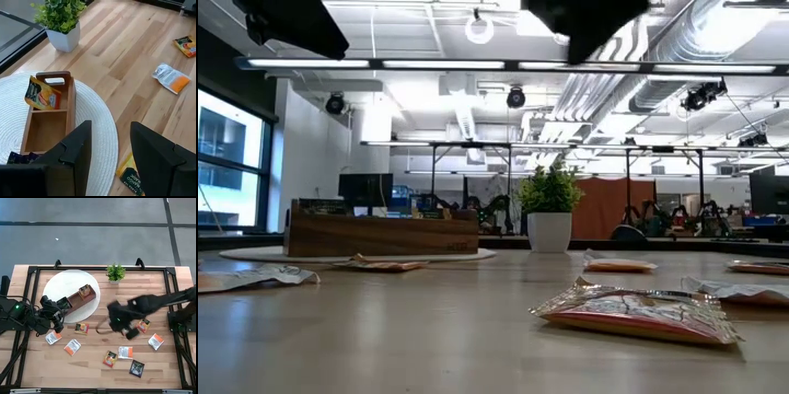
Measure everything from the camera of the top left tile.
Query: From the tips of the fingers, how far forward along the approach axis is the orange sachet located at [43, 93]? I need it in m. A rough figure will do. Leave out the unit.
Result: 0.24
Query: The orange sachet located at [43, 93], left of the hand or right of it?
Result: left
